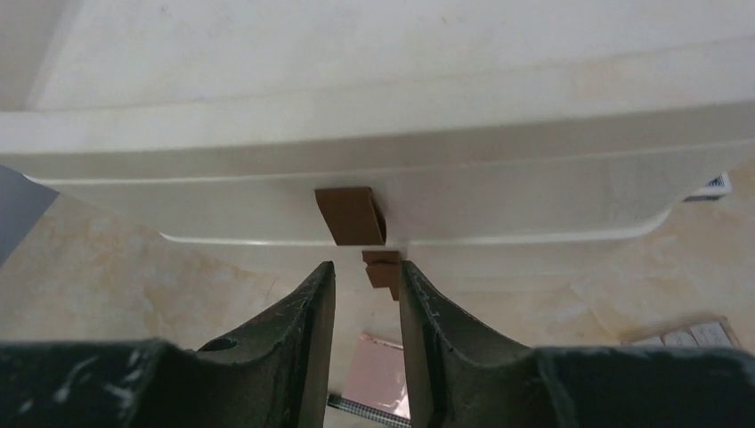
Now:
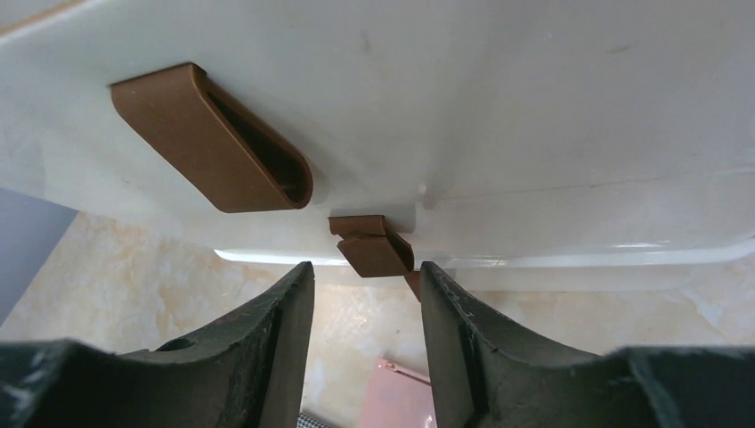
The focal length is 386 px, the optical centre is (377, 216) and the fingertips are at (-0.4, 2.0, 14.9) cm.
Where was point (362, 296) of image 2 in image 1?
[342, 285]
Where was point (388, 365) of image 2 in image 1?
[367, 338]
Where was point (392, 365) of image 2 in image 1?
[370, 337]
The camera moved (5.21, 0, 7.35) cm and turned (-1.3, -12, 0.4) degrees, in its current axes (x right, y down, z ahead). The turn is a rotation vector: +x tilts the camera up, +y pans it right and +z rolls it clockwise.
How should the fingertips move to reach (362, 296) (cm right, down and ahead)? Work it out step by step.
Same point in image 1: (342, 285)
Lens distortion: small
Corrected for the turn = (342, 285) rotated by (1.3, 12, -0.4) degrees = (424, 276)
Parallax in x = 424 - 362 = 62 px
Pixels from centre = 424 - 377 = 47 px
Depth = (focal length * move right - pixels from centre * move ahead) / parallax = (386 * 5.21 - 47 * 7.35) / 62 = (2011.06 - 345.45) / 62 = 1665.61 / 62 = 26.9 cm
Right of the camera = (x - centre x) * depth / focal length = (362 - 377) * 26.9 / 386 = -1.0 cm
Down from the camera = (y - centre y) * depth / focal length = (296 - 216) * 26.9 / 386 = 5.6 cm
From the fingertips = (right, down, depth) - fingertips = (-1.0, 5.6, 26.9) - (-0.4, 2.0, 14.9) = (-0.6, 3.6, 12.0) cm
Between the fingers? no
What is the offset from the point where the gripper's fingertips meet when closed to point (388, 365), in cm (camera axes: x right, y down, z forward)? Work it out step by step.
Same point in image 1: (367, 338)
Lens distortion: small
Corrected for the turn = (367, 338) rotated by (1.3, 12, -0.4) degrees = (449, 330)
Parallax in x = 449 - 388 = 61 px
Pixels from centre = 449 - 377 = 72 px
Depth = (focal length * move right - pixels from centre * move ahead) / parallax = (386 * 5.21 - 72 * 7.35) / 61 = (2011.06 - 529.2) / 61 = 1481.86 / 61 = 24.3 cm
Right of the camera = (x - centre x) * depth / focal length = (388 - 377) * 24.3 / 386 = 0.7 cm
Down from the camera = (y - centre y) * depth / focal length = (365 - 216) * 24.3 / 386 = 9.4 cm
From the fingertips = (right, down, depth) - fingertips = (0.7, 9.4, 24.3) - (-0.4, 2.0, 14.9) = (1.1, 7.4, 9.4) cm
Between the fingers? no
